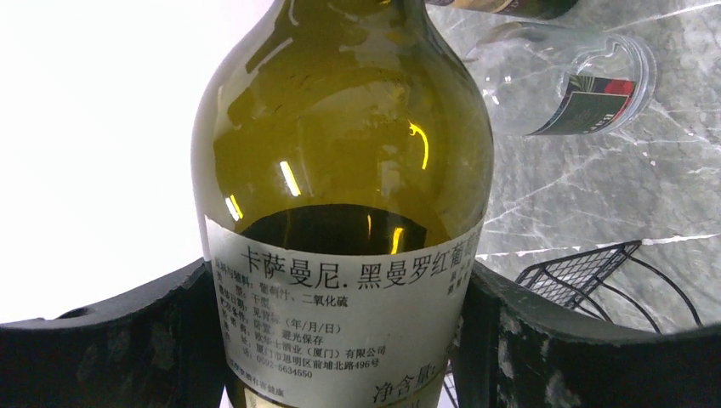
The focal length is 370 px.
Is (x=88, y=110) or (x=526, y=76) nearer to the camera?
(x=526, y=76)

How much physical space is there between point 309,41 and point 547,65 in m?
0.272

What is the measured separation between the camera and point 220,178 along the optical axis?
0.072 meters

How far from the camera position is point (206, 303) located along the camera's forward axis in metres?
0.104

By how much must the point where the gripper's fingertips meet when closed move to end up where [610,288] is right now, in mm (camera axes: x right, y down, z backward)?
(247, 62, -201)

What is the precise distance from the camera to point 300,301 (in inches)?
2.84

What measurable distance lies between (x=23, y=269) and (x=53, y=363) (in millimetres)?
552

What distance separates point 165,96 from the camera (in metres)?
0.531

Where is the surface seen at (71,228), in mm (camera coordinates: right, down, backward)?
(-372, 28, -469)

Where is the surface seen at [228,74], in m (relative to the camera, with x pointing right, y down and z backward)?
(-0.027, -0.027, -0.074)

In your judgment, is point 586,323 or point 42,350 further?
point 586,323

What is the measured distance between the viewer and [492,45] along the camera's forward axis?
293 mm

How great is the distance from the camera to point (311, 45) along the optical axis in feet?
0.216

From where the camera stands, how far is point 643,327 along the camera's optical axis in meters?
0.347

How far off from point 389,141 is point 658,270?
38.2 cm

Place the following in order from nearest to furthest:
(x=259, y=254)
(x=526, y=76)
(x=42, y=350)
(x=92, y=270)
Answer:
(x=42, y=350), (x=259, y=254), (x=526, y=76), (x=92, y=270)

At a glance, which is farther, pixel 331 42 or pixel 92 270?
pixel 92 270

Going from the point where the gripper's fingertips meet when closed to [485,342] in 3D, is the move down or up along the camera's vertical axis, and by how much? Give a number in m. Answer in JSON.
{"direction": "down", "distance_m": 0.020}

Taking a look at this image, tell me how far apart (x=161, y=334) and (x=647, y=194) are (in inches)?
15.80

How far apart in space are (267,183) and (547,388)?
0.065 metres

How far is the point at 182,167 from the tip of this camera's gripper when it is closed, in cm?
45.4

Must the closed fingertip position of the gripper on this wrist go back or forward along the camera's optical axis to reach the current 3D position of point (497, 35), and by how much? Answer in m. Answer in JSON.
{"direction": "forward", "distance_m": 0.145}

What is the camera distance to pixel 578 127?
0.318 m

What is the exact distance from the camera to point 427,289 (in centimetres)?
7.7

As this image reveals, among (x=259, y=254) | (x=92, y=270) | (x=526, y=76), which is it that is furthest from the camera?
(x=92, y=270)

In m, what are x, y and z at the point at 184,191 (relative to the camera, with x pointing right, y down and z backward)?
(-0.249, -0.021, -0.519)

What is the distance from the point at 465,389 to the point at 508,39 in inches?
10.52
